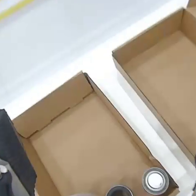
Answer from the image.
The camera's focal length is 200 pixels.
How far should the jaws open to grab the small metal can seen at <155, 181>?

About 4.4 centimetres.

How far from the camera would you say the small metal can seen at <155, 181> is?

About 31.9 centimetres.

